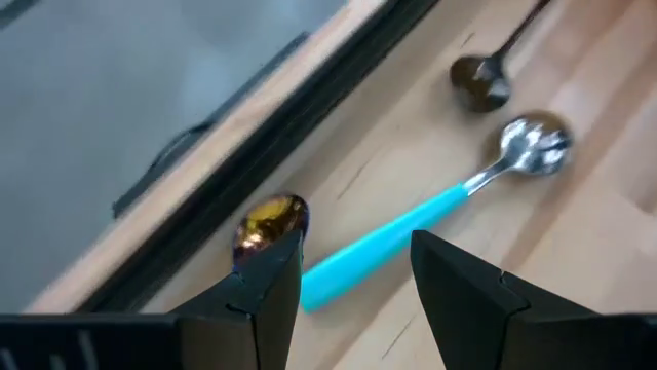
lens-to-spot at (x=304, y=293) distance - 16.4 centimetres.
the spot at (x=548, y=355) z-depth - 5.1 centimetres.
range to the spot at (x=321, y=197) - 18.4 centimetres.
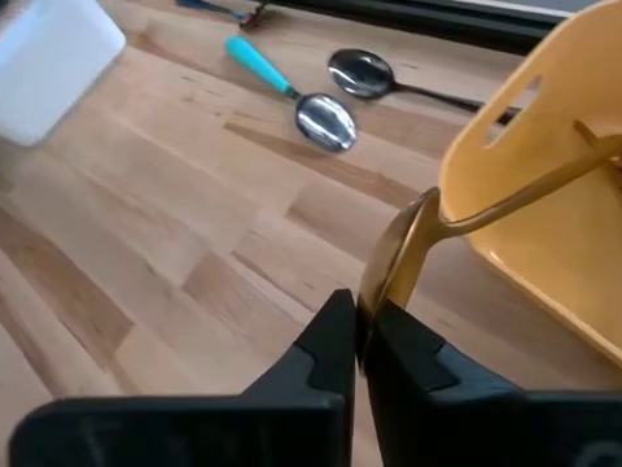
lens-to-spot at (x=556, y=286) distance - 22.7 centimetres.
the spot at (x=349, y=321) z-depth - 8.5 centimetres.
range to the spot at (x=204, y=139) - 38.8 centimetres.
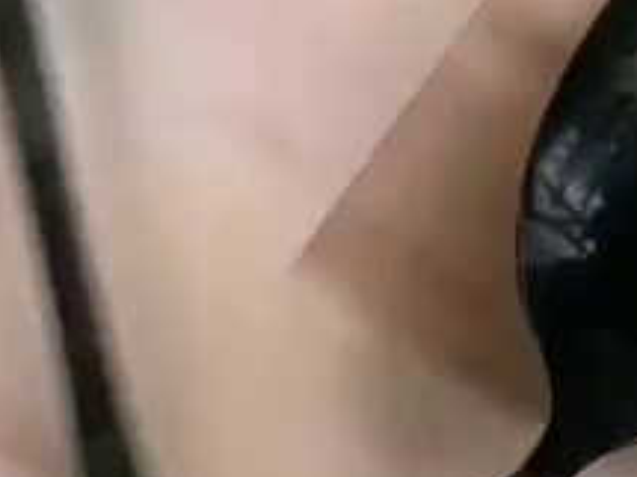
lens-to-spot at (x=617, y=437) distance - 9.7 centimetres.
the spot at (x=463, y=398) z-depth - 11.5 centimetres.
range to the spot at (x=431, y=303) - 11.3 centimetres.
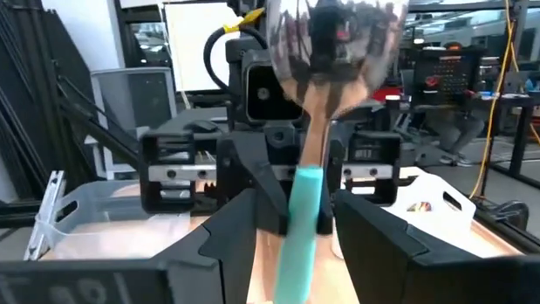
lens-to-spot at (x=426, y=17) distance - 354.8 centimetres.
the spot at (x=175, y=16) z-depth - 277.6 centimetres.
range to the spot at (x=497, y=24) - 338.9 centimetres.
